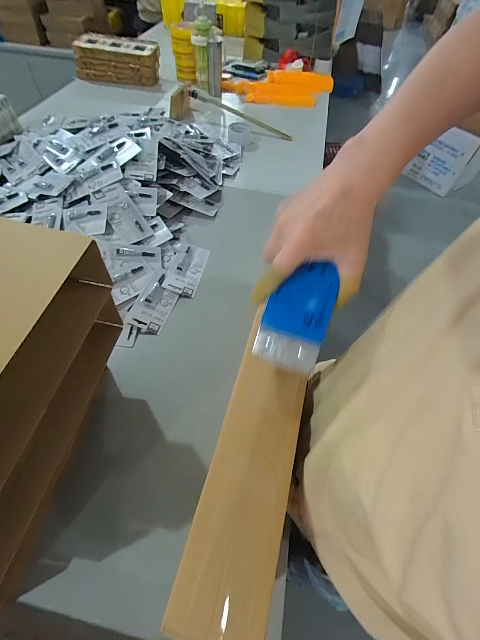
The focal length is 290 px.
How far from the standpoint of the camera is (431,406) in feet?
0.68

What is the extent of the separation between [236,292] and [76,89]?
1.38 meters

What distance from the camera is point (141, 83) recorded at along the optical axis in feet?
4.33

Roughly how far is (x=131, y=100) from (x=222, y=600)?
1760mm

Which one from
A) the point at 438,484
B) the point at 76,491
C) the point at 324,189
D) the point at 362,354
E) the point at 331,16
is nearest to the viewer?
the point at 438,484

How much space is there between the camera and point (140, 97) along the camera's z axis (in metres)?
1.35

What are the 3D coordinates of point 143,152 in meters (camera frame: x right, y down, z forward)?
(-0.260, -0.453, 0.783)

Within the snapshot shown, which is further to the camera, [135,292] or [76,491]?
[135,292]

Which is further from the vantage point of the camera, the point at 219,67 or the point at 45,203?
the point at 219,67

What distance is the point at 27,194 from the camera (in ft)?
2.46

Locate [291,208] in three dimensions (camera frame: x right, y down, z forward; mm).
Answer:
(48, -103, 269)

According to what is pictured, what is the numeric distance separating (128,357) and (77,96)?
1.44 m

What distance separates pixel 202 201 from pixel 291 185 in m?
0.49

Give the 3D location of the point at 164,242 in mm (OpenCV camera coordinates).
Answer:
(-186, -189, 709)

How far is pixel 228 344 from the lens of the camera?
25.47 inches

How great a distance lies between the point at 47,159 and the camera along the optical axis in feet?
2.55

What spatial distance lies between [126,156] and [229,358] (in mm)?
600

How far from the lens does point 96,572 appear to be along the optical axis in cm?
40.6

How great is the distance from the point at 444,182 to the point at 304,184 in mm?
1641

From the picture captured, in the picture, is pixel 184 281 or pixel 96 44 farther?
pixel 96 44

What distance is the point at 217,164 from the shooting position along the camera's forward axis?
953 mm

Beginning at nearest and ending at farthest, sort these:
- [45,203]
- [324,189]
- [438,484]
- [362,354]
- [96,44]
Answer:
1. [438,484]
2. [324,189]
3. [362,354]
4. [45,203]
5. [96,44]

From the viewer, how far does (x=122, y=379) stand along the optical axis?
1.844ft
